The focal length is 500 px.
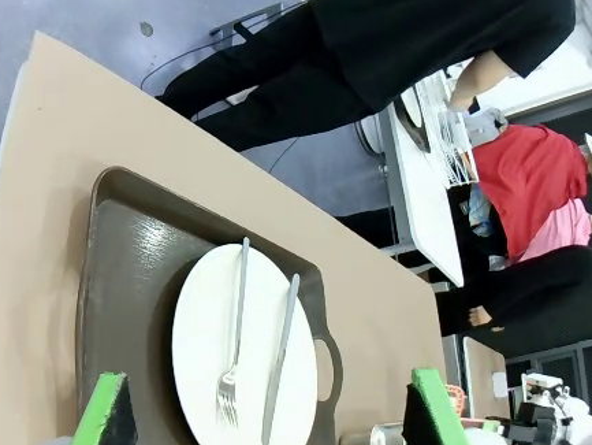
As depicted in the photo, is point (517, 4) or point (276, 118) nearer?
point (517, 4)

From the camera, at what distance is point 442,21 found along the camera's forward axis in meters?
1.054

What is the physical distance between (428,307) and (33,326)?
104.6 centimetres

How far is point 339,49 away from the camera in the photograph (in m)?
1.144

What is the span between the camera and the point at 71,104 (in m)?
0.419

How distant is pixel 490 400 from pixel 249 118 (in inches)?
71.09

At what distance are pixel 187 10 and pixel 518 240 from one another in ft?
6.163

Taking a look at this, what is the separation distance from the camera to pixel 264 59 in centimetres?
134.1

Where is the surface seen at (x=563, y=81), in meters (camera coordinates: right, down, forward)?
(2.336, -1.235, 3.782)

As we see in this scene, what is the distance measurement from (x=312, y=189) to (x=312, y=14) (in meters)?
1.634

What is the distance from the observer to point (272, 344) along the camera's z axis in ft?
1.829

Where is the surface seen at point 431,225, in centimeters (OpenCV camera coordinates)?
(42.7, 0.6, 153.1)

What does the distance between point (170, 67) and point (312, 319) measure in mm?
1639

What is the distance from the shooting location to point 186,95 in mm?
1518

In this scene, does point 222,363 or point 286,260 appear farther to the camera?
point 286,260

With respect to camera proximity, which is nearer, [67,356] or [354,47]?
[67,356]

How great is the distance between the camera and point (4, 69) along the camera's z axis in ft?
4.162

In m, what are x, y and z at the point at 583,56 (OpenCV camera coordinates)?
(2.528, -1.463, 3.699)

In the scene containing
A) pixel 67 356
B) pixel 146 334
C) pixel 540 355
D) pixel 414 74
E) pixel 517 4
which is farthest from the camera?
pixel 540 355

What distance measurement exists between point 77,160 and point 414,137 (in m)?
1.400

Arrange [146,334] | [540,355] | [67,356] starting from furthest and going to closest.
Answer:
1. [540,355]
2. [146,334]
3. [67,356]

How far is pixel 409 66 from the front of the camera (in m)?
1.131

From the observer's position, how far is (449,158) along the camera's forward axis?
1.979 meters
